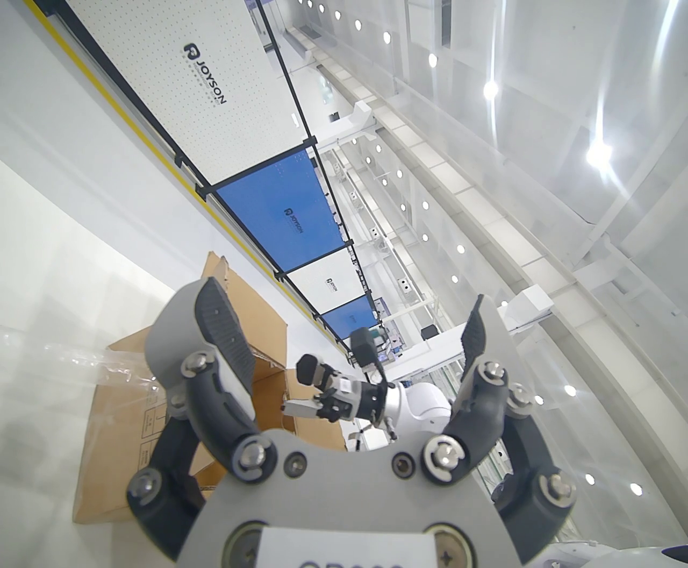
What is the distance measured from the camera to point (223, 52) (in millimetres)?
1627

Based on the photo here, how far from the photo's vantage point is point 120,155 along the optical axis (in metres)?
1.47

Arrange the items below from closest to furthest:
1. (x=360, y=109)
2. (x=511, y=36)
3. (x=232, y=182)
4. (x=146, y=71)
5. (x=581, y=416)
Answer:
(x=146, y=71), (x=232, y=182), (x=511, y=36), (x=581, y=416), (x=360, y=109)

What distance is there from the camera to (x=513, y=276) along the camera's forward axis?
6931 millimetres

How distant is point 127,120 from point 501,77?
7.57 m

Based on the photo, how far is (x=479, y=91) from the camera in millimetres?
6430

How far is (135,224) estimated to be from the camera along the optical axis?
4.577ft

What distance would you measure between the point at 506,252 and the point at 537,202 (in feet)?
4.92

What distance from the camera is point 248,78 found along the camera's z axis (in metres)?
1.79

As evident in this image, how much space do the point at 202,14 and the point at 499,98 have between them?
717.2 centimetres

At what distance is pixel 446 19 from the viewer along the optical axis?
608.4 cm

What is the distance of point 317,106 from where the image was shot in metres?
9.78

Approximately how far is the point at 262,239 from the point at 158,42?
1762 mm

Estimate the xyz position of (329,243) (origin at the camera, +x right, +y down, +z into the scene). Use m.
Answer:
(-0.263, -0.517, 3.265)

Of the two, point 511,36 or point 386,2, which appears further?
point 386,2

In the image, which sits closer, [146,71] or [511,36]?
[146,71]

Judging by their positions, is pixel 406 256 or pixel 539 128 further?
pixel 406 256

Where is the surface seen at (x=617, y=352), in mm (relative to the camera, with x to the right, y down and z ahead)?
(6187, 1593, 5502)

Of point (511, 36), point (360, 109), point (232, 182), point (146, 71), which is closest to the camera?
point (146, 71)

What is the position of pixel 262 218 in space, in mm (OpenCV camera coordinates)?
(-934, -700, 2701)

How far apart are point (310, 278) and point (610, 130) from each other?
6285mm

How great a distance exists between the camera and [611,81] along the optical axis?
3.98 m

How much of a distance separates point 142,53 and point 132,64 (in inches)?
4.03
